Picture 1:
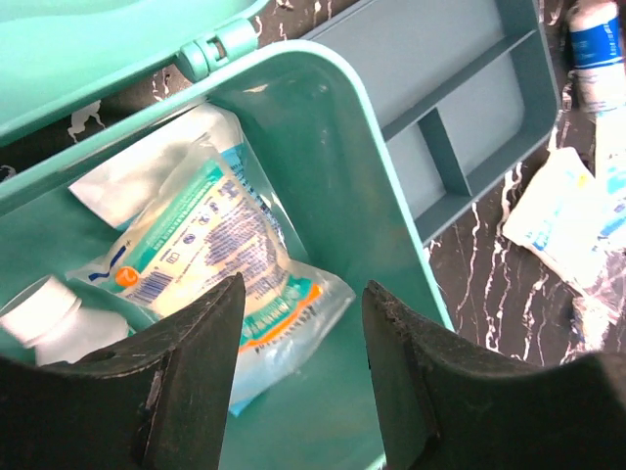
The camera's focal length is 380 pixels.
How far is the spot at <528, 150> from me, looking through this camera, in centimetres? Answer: 29.2 cm
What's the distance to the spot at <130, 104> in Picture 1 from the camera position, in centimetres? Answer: 19.9 cm
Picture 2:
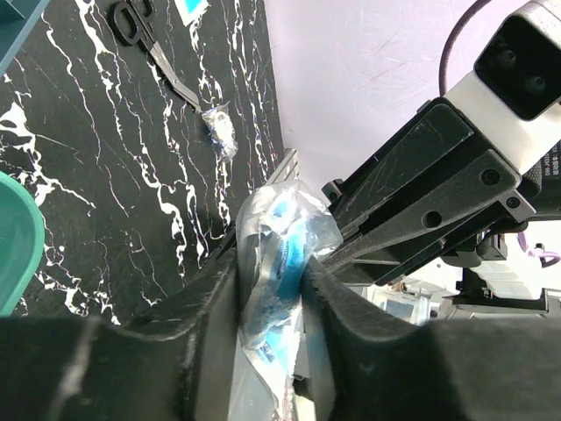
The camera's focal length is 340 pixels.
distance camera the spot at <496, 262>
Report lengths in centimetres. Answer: 35.9 cm
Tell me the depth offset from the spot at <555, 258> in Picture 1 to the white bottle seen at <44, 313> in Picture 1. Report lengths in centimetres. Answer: -17.6 cm
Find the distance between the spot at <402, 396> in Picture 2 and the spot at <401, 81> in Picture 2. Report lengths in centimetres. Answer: 66.7 cm
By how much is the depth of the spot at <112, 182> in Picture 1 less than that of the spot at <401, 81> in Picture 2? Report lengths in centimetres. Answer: 44.2 cm
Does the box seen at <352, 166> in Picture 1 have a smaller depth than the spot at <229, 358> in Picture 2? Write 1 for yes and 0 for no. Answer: 0
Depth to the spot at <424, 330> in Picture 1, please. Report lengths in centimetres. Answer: 9.2 cm
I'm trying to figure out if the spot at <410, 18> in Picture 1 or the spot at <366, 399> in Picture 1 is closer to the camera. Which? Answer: the spot at <366, 399> in Picture 1
